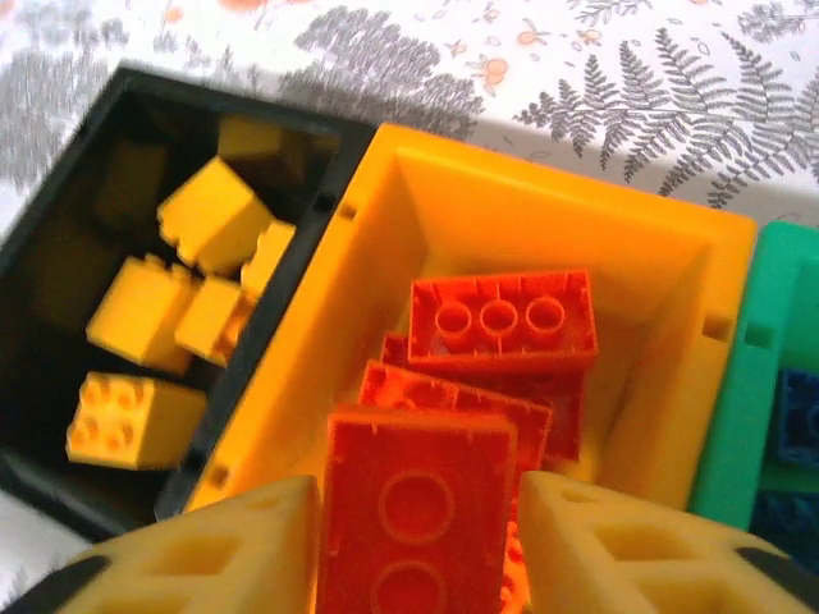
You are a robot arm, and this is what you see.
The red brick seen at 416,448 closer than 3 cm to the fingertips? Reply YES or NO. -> YES.
